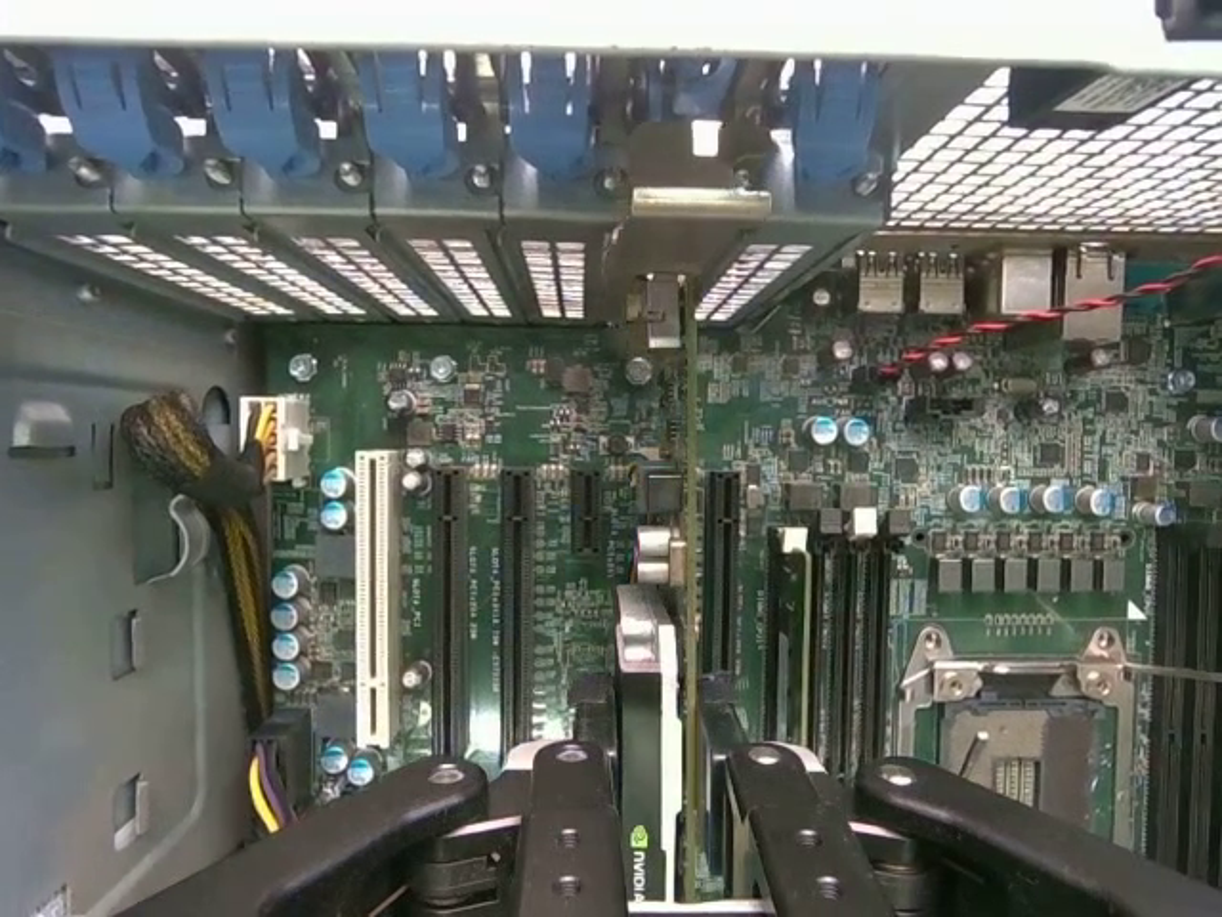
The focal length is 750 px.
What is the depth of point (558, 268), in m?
0.15
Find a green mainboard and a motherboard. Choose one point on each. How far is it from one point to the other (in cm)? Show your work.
Green mainboard: at (541, 400), depth ~ 22.7 cm
Motherboard: at (930, 539), depth ~ 23.1 cm
Offset in the image plane ~ 12.7 cm
Depth offset = 23.1 - 22.7 = 0.4 cm
Total distance = sqrt(offset in the image plane**2 + depth offset**2) = sqrt(12.7**2 + 0.4**2) = 12.7 cm
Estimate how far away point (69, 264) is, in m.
0.15
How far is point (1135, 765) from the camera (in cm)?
23.6
